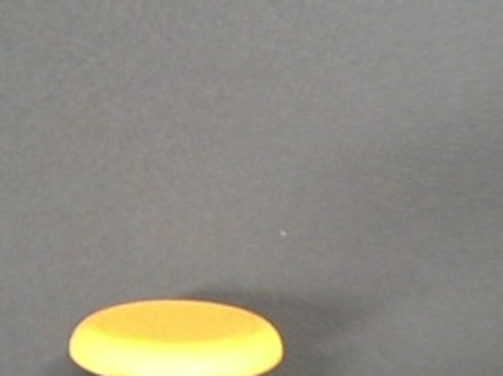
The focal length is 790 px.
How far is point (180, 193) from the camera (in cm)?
17.9
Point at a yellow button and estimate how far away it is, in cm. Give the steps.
Pixel: (168, 352)
Opposite edges: (70, 353), (281, 353)
Span in pixels = 281 - 70 = 211 px
True span ≈ 3.9 cm
Depth = focal length * true span / span in pixels = 790 * 3.9 / 211 = 14.6 cm
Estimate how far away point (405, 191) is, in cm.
18.0
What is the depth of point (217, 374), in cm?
13.7
